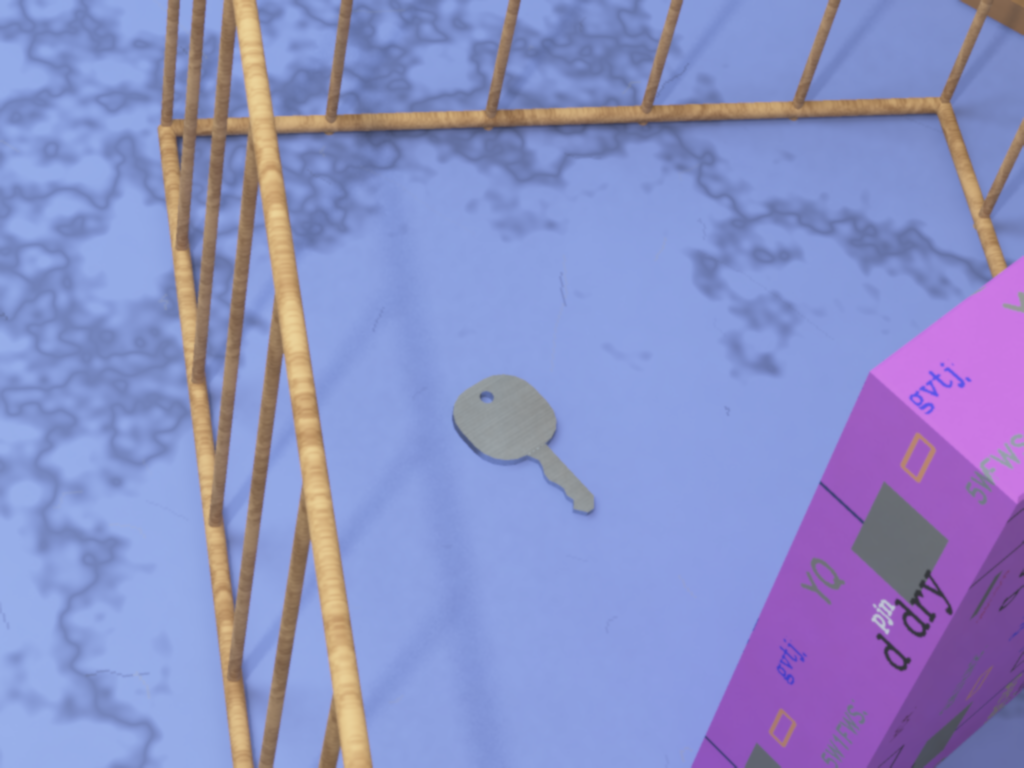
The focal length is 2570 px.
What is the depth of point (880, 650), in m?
0.558
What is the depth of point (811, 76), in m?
0.776
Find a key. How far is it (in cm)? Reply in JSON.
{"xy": [516, 432], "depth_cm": 70.5}
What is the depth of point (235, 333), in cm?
60.1
